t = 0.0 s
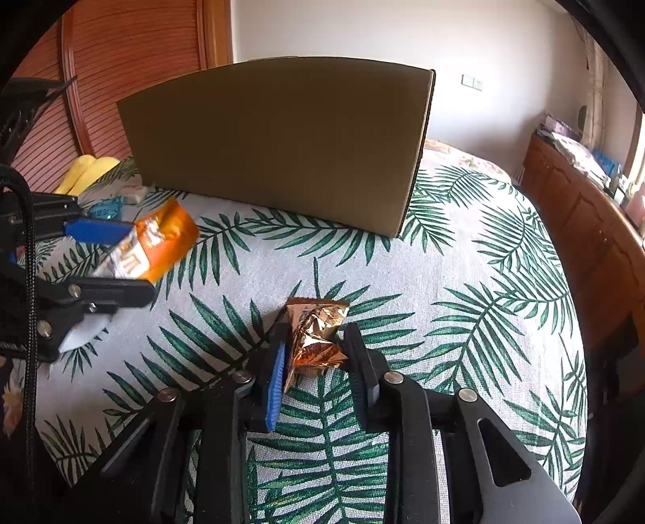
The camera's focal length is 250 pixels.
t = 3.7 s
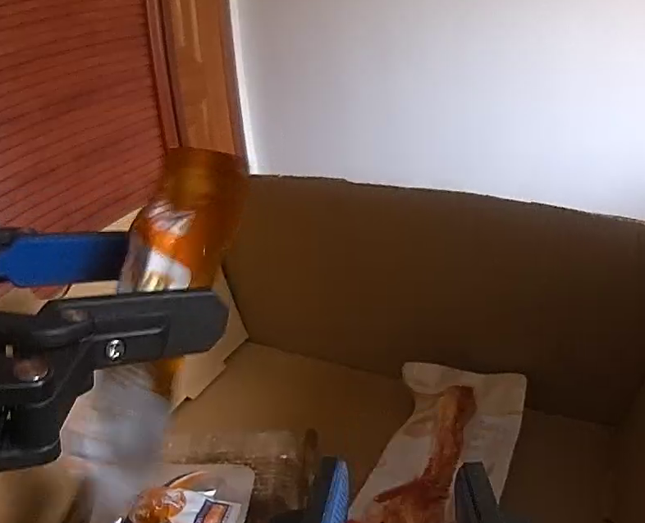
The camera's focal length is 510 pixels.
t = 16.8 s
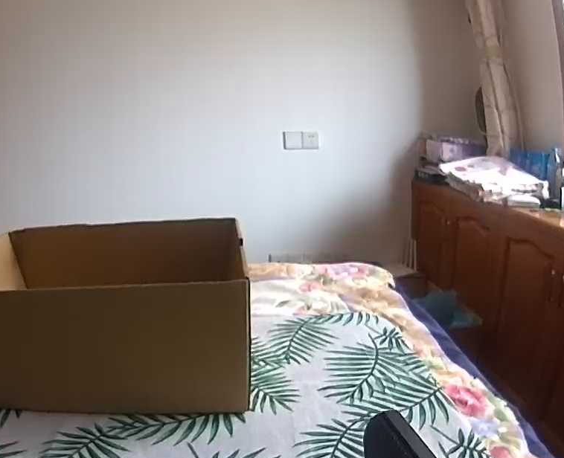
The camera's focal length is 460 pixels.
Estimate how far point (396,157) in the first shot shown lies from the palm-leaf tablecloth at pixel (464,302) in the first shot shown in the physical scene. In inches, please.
My estimate is 4.0 in.
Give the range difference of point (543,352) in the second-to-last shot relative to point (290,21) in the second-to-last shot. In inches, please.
Just about -66.6 in.
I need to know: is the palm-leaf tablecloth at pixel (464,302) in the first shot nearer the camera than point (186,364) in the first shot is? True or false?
False
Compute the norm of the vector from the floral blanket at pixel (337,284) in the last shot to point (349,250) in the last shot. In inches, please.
Somewhere around 38.7 in.
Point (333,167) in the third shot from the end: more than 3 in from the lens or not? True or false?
True
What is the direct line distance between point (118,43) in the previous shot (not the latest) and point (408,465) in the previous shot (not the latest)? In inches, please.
My estimate is 42.3 in.
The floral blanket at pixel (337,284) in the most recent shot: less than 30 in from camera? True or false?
False
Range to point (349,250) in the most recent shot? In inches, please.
Roughly 93.0 in.
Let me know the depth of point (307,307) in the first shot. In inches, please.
Looks like 4.9 in.
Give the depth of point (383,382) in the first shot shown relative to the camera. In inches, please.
It's 2.9 in away.
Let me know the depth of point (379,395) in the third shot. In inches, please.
Somewhere near 15.6 in.
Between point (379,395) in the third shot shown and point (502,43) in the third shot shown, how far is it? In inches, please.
It comes to 78.7 in.
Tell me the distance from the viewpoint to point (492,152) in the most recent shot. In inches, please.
It's about 76.3 in away.
